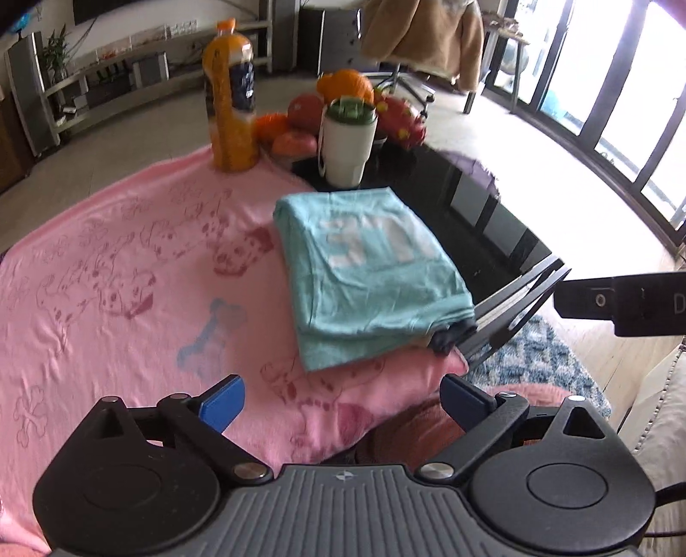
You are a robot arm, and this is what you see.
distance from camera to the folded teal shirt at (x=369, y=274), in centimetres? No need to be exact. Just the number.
39
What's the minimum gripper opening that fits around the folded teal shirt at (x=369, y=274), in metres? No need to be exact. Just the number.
0.21
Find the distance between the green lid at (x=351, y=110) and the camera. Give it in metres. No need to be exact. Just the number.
0.44
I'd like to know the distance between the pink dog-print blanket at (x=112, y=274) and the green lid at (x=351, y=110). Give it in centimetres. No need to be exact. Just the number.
46
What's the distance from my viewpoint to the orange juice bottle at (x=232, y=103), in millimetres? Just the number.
430
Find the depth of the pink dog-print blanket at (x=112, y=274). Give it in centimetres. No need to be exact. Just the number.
39
